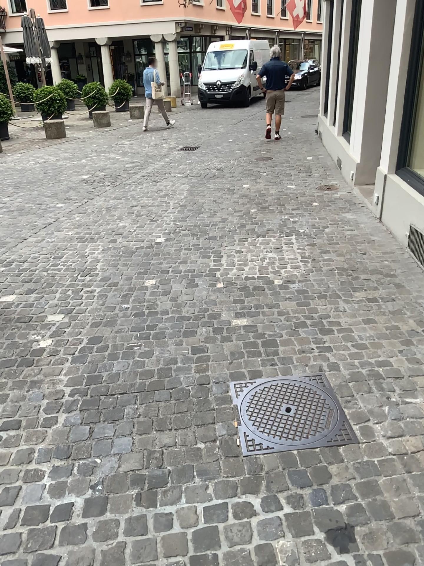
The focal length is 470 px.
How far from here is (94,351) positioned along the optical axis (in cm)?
291

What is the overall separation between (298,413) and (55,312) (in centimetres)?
199

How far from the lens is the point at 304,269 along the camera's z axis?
3797 mm

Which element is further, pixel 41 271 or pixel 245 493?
pixel 41 271

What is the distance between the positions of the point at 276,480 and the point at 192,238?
9.85ft

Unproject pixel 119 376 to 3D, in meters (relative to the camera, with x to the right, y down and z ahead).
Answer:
(-0.52, 0.56, 2.66)

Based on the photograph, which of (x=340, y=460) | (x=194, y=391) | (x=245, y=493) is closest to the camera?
(x=245, y=493)

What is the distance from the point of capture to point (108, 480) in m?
1.98

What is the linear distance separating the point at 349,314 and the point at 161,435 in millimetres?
1543

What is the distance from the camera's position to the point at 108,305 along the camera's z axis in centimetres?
349

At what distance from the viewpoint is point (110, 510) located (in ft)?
6.02

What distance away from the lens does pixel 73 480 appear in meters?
1.98

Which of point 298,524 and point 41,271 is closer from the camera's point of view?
point 298,524

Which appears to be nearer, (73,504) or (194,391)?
(73,504)

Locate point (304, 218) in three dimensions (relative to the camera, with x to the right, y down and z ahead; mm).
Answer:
(977, -604, 4898)

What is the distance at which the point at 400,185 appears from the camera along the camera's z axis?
4.27 metres

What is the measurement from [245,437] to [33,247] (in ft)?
11.0

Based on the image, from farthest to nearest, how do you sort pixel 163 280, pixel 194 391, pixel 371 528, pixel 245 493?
pixel 163 280
pixel 194 391
pixel 245 493
pixel 371 528

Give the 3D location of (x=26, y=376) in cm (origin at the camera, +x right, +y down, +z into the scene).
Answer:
(-106, 57, 270)

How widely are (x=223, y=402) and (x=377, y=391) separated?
2.57 feet

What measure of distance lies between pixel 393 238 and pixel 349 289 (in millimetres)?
1139

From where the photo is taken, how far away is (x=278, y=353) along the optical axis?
276 cm

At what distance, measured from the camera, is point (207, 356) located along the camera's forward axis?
2.79m
